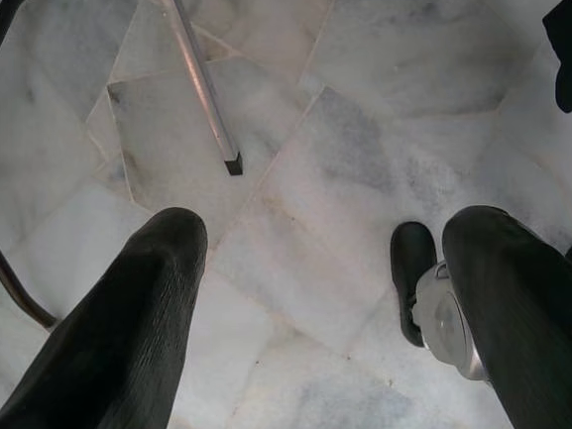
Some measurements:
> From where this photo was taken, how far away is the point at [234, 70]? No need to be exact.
~64 centimetres
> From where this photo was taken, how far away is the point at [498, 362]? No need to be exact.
~8 centimetres
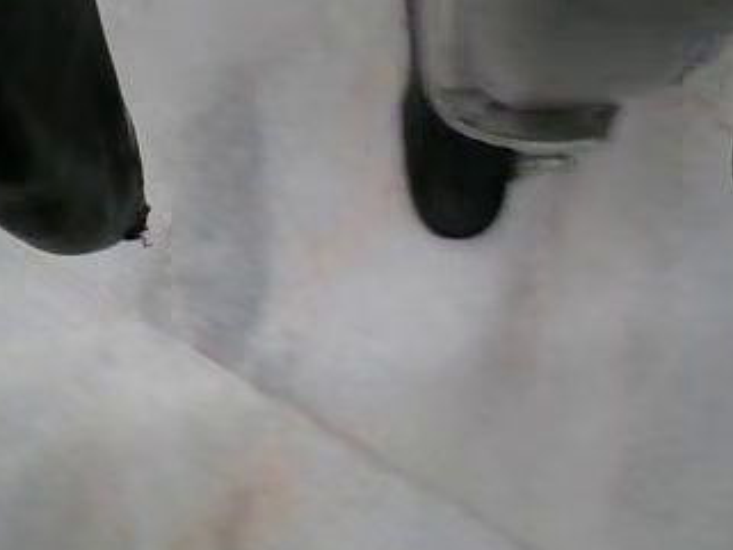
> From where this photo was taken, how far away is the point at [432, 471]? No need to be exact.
~62 centimetres
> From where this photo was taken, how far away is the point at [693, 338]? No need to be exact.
~63 centimetres
